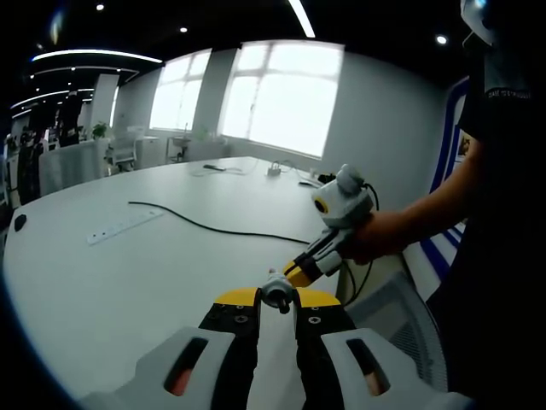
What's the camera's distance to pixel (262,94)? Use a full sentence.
Pixel (262,94) is at a depth of 2.46 m.
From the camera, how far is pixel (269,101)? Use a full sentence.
Pixel (269,101) has a depth from the camera of 2.45 m.
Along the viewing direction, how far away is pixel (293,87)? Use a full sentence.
Pixel (293,87) lies at roughly 2.25 m from the camera.
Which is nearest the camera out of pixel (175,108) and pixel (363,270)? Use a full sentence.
For pixel (175,108) versus pixel (363,270), closer to the camera is pixel (363,270).
